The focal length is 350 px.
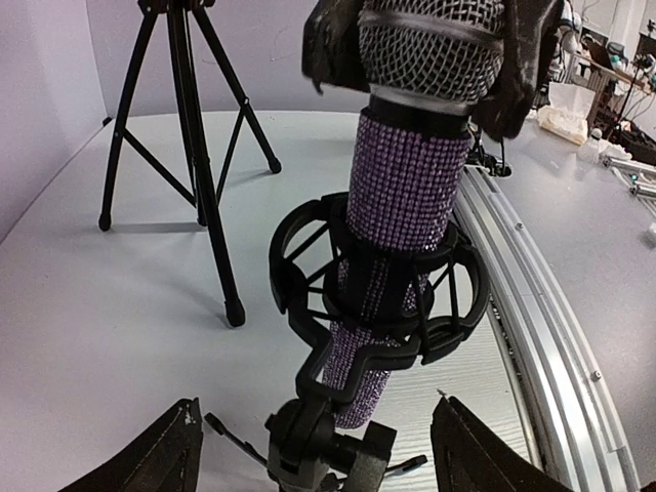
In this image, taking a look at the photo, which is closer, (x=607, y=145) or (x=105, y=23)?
(x=105, y=23)

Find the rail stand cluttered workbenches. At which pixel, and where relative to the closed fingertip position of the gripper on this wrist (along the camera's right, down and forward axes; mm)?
(605, 77), offset (2344, -1384, 1874)

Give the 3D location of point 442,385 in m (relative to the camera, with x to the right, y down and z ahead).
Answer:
(0.115, 0.136, 0.293)

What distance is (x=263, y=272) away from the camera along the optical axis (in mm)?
393

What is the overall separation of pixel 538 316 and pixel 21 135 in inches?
33.48

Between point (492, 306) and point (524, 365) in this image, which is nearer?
point (524, 365)

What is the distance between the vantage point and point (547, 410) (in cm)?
25.7

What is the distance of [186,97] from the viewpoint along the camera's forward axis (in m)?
0.271

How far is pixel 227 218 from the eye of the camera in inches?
18.10

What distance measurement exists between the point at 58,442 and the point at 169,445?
0.287 meters

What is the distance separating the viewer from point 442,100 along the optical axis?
93 millimetres

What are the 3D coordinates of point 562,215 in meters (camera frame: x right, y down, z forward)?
(0.410, -0.041, 0.489)

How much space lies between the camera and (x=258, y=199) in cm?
49.4

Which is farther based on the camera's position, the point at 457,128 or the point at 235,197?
the point at 235,197

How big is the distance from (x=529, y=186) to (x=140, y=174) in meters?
0.686

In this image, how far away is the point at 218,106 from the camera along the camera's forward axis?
2.566 ft

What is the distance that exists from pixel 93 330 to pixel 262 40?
661 millimetres

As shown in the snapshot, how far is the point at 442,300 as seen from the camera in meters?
0.369
